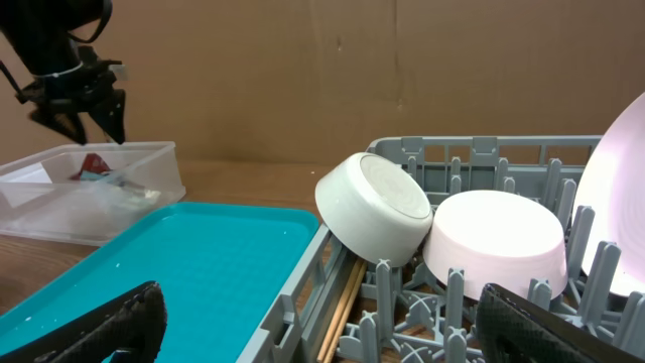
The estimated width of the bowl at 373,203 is 3.9 in.
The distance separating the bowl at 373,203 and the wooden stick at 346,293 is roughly 3.8 in.
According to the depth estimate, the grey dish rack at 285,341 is 8.2 in from the camera.
